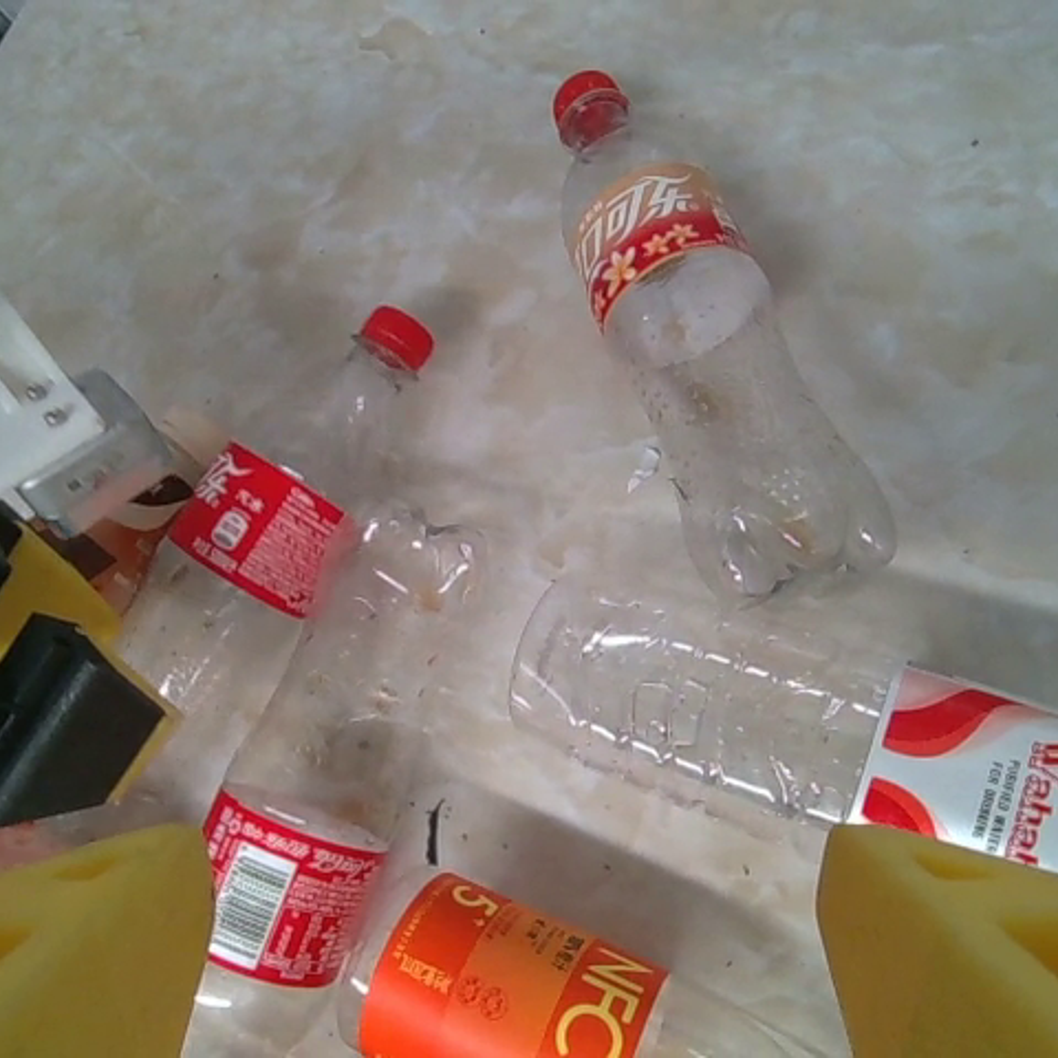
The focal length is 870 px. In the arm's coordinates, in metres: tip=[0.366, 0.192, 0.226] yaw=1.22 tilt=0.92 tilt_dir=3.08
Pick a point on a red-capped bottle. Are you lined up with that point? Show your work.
Red-capped bottle: at (721, 351)
Going straight down, the gripper lands at: (749, 897)
Offset right in the picture ~ 0.015 m (measured in the arm's xy plane; from this camera angle, the point appears left of the landing spot)
Offset up in the picture ~ 0.177 m
Picture right, in the arm's axes = (cos(yaw), sin(yaw)) = (cos(1.22), sin(1.22)) = (0.344, 0.939)
Picture up, in the arm's axes = (-sin(yaw), cos(yaw)) = (-0.939, 0.344)
Move = offset right * picture right + offset up * picture up = 0.015 * (0.344, 0.939) + 0.177 * (-0.939, 0.344) = (-0.161, 0.075) m
New position = tip + move = (0.366, 0.192) + (-0.161, 0.075) = (0.205, 0.267) m
Distance to move = sqrt((-0.161)**2 + 0.075**2) = 0.178 m
Lined up (within 0.02 m)? 0.178 >= 0.02, so no
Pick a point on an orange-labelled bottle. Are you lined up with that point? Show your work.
Orange-labelled bottle: at (534, 990)
Going straight down, the gripper lands at: (749, 897)
Offset right in the picture ~ -0.054 m
Offset up in the picture ~ -0.024 m
Picture right, in the arm's axes = (cos(yaw), sin(yaw)) = (cos(1.22), sin(1.22)) = (0.344, 0.939)
Picture up, in the arm's axes = (-sin(yaw), cos(yaw)) = (-0.939, 0.344)
Move = offset right * picture right + offset up * picture up = -0.054 * (0.344, 0.939) + (-0.024) * (-0.939, 0.344) = (0.004, -0.059) m
New position = tip + move = (0.366, 0.192) + (0.004, -0.059) = (0.370, 0.133) m
Distance to move = sqrt(0.004**2 + (-0.059)**2) = 0.059 m
Lined up (within 0.02 m)? 0.059 >= 0.02, so no
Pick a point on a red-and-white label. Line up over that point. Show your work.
Red-and-white label: at (979, 772)
Going straight down, the gripper lands at: (749, 897)
Offset right in the picture ~ 0.066 m
Offset up in the picture ~ 0.026 m
Picture right, in the arm's axes = (cos(yaw), sin(yaw)) = (cos(1.22), sin(1.22)) = (0.344, 0.939)
Picture up, in the arm's axes = (-sin(yaw), cos(yaw)) = (-0.939, 0.344)
Move = offset right * picture right + offset up * picture up = 0.066 * (0.344, 0.939) + 0.026 * (-0.939, 0.344) = (-0.002, 0.071) m
New position = tip + move = (0.366, 0.192) + (-0.002, 0.071) = (0.364, 0.263) m
Distance to move = sqrt((-0.002)**2 + 0.071**2) = 0.071 m
Lined up to begin with (within 0.02 m)? 0.071 >= 0.02, so no
